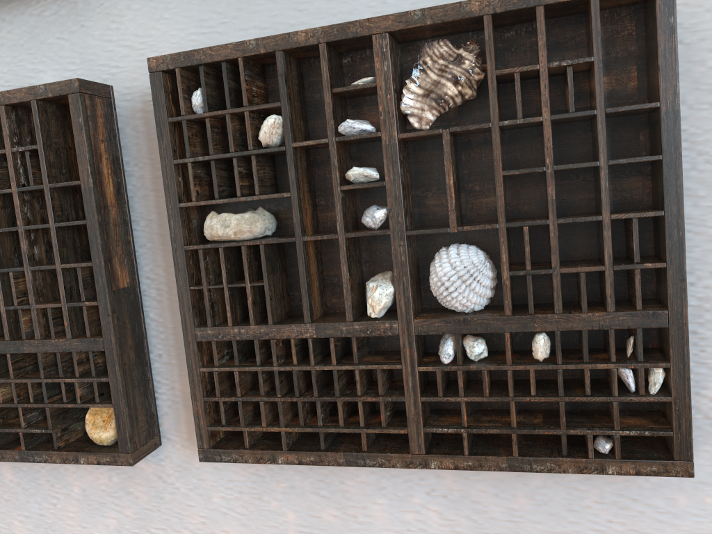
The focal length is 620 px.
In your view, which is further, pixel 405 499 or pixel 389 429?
pixel 405 499

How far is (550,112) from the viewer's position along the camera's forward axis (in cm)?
51

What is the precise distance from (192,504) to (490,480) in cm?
35

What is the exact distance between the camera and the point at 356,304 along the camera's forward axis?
59cm

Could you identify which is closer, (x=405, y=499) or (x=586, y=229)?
(x=586, y=229)

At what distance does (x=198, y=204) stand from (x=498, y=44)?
321 millimetres

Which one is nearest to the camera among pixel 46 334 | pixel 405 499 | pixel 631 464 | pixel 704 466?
pixel 631 464

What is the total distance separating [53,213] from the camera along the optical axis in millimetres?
656

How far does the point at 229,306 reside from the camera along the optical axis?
24.1 inches

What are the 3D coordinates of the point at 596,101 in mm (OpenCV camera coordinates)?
(194, -131, 498)

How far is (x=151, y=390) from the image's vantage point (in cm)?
71

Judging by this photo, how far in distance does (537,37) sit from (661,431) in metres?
0.34

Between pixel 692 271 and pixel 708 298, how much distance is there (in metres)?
0.03

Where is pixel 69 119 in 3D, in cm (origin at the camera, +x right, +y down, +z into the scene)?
(-32, -16, 69)

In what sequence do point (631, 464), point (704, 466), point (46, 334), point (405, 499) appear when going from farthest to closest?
point (46, 334)
point (405, 499)
point (704, 466)
point (631, 464)

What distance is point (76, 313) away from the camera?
0.68 meters

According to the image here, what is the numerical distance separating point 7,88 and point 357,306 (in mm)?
513

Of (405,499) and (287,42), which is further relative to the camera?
(405,499)

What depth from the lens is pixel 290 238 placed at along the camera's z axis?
1.92 ft

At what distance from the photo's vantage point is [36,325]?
0.68 m

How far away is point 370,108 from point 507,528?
440mm

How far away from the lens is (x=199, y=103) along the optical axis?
60 cm

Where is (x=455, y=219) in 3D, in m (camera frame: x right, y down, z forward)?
(0.09, -0.04, 0.54)
